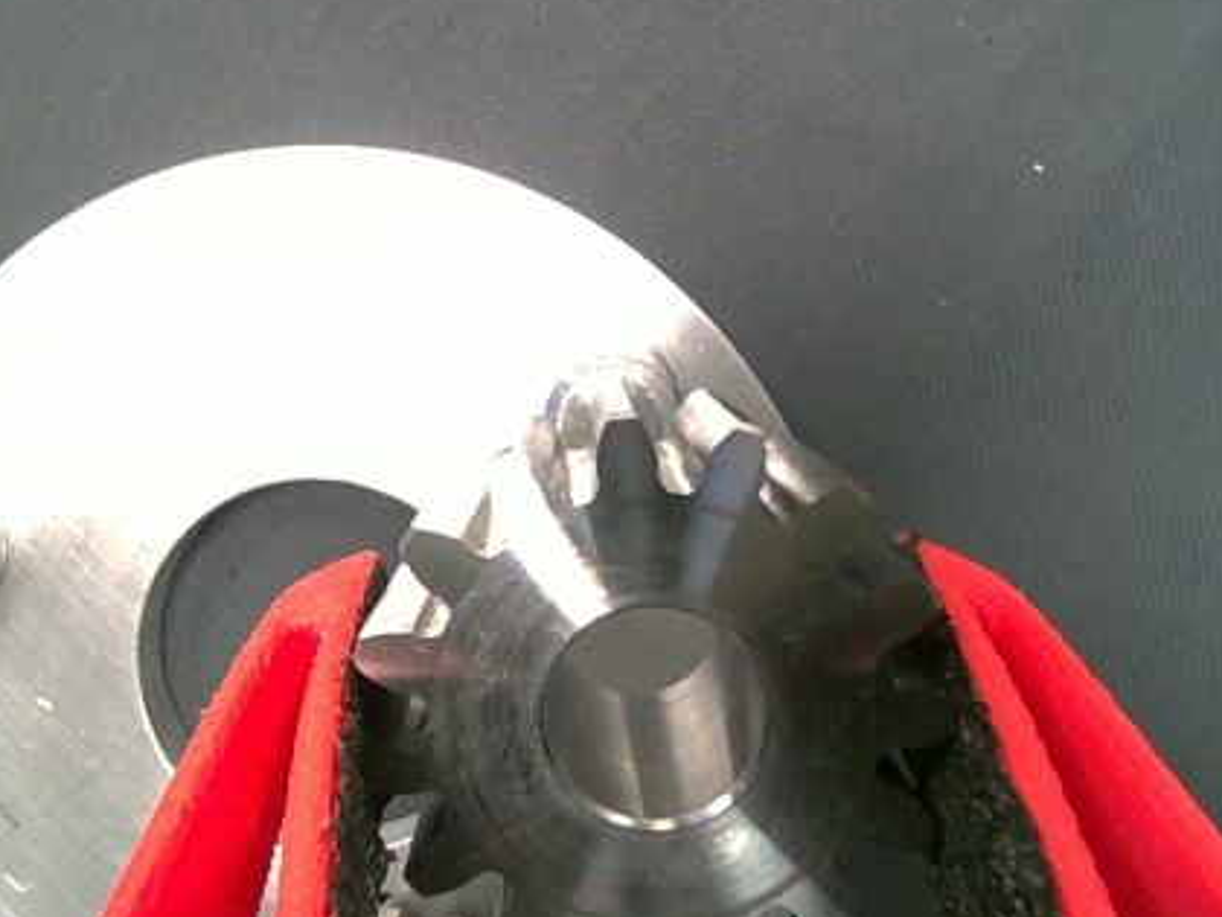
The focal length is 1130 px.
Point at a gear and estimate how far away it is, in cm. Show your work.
Position in the image: (574, 627)
Edges: (409, 533), (845, 838)
Size in pixels = sqrt((845 - 409)^2 + (838 - 533)^2) = 532 px
Physical size ≈ 3.6 cm
Depth = focal length * physical size / size in pixels = 1130 * 3.6 / 532 = 7.6 cm
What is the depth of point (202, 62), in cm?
14.9
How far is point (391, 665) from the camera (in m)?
0.08
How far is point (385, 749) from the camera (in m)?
0.08
